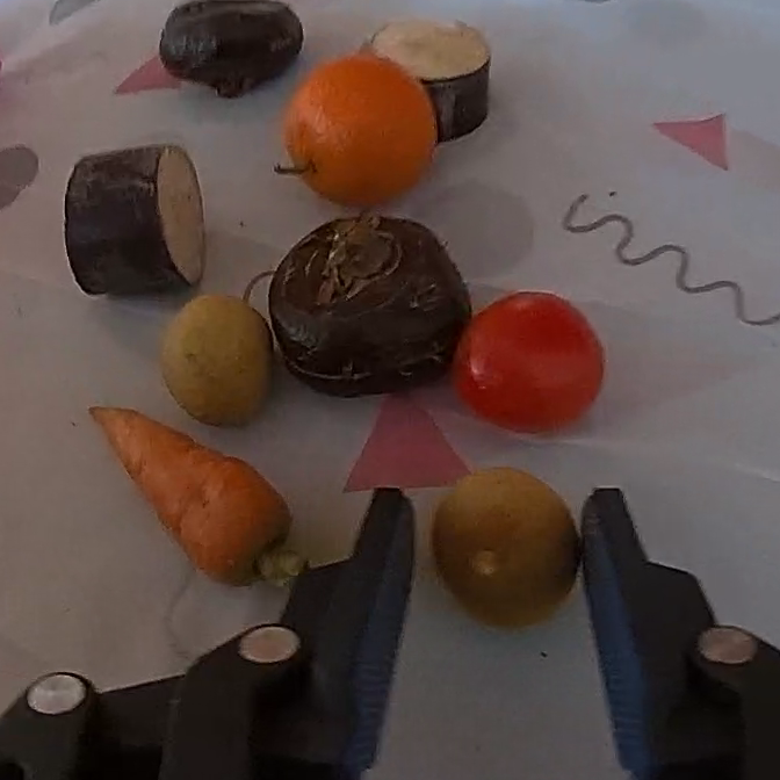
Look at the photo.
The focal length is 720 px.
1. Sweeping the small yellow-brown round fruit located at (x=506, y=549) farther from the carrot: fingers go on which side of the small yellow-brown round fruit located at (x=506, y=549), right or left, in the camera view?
left
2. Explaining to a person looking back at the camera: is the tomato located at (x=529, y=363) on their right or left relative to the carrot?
left
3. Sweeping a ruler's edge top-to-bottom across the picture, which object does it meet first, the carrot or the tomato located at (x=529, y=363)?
the tomato
